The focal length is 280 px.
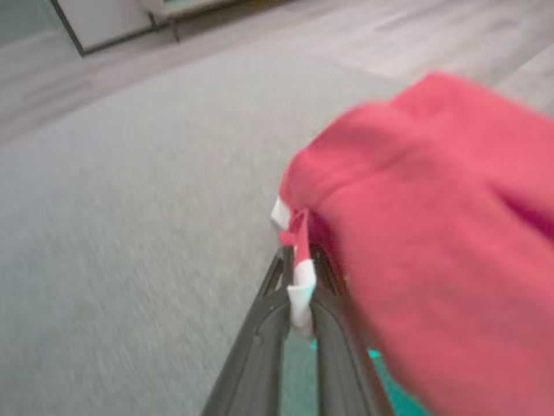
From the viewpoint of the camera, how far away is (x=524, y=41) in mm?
1191

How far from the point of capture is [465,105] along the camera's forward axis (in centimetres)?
12.7

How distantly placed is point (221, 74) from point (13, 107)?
1.588 metres

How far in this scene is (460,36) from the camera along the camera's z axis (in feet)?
4.262

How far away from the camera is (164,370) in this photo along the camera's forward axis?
0.415 feet

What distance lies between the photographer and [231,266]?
0.517 ft

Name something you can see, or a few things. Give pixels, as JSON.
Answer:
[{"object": "red garment", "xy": [475, 242]}]

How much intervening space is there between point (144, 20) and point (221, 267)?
6.903ft

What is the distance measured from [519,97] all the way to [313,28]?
3.583ft

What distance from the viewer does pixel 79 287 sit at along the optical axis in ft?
0.556

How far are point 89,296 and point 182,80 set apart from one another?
295mm

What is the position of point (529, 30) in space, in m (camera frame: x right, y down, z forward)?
(1.189, -0.845, 1.274)

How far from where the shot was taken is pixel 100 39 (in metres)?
1.688

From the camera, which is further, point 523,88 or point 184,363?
point 523,88

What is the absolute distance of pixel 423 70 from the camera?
1.104 meters

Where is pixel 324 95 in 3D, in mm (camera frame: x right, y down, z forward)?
(47, -110, 286)

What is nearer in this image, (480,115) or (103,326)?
(480,115)

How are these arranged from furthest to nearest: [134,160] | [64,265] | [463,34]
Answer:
[463,34]
[134,160]
[64,265]
